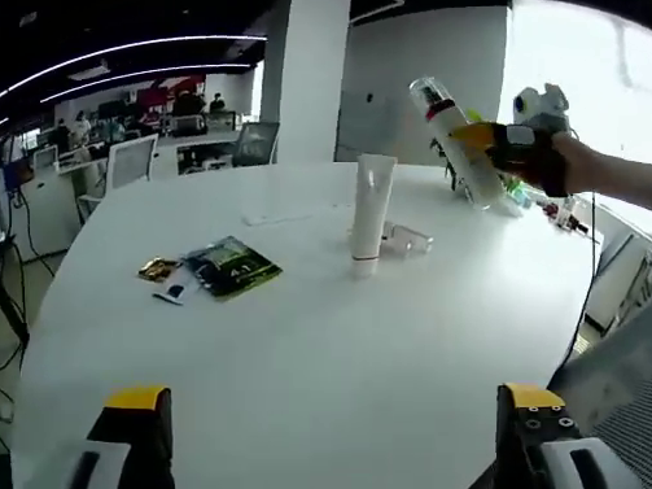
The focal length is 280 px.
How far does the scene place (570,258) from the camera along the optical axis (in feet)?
1.970

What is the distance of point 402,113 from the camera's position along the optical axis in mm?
2923

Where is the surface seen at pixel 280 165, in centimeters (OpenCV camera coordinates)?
(-19.6, -34.3, 114.1)

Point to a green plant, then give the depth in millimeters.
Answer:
(515, 190), 988 millimeters

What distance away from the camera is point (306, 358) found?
0.275m

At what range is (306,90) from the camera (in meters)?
2.655

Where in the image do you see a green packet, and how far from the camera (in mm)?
(233,267), 414 mm

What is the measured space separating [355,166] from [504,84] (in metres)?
1.985

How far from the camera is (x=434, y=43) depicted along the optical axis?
7.521ft

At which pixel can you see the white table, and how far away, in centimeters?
(305,345), 29.2 centimeters

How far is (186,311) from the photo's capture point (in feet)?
1.045

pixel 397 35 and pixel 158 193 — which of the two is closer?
pixel 158 193

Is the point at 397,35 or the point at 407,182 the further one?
the point at 397,35

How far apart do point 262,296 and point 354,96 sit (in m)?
3.869

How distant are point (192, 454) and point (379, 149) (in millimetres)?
3582

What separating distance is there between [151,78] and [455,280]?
637.7 cm

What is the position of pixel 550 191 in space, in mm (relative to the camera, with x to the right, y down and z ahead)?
(281, -74, 256)

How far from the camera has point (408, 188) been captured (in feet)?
3.208

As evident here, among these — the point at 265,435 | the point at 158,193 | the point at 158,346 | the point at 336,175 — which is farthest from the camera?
the point at 336,175

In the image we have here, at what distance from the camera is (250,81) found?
522.9cm

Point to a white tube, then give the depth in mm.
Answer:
(368,212), 378 mm
